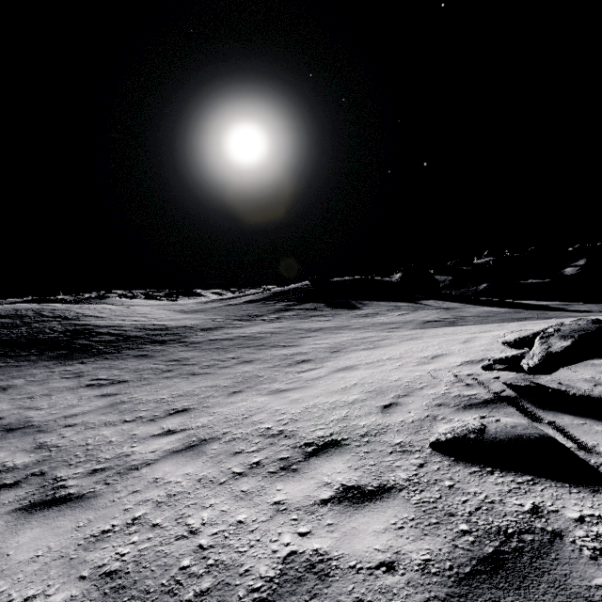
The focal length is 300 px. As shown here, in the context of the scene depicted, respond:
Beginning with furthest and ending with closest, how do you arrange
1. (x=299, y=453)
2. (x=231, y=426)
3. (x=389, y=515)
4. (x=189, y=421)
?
(x=189, y=421) > (x=231, y=426) > (x=299, y=453) > (x=389, y=515)

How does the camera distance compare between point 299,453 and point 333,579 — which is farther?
point 299,453

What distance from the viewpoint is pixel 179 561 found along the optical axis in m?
2.41

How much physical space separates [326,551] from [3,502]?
15.5 ft

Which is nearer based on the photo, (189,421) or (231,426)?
(231,426)

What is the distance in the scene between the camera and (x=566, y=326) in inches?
162

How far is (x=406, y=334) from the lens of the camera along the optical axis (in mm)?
11984

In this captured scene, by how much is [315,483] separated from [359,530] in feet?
2.67

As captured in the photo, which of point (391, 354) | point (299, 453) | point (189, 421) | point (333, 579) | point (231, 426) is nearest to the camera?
point (333, 579)

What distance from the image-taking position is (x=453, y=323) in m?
14.0

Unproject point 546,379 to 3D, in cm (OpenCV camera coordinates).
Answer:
(349, 112, 429)

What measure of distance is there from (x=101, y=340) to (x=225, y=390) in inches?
452

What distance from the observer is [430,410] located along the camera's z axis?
4141mm

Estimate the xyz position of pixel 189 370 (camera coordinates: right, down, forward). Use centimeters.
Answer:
(-380, 236, 1027)

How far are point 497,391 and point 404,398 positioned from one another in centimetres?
131

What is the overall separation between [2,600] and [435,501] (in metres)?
3.58

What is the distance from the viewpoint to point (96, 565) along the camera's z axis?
2.55m

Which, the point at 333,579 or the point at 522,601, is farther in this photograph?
the point at 333,579

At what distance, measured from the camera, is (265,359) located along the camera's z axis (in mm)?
10516

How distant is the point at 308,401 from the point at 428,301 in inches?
906

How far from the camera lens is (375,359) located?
790 centimetres

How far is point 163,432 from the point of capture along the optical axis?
569cm

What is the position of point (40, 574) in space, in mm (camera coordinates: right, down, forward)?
(-2245, 2358, 2598)
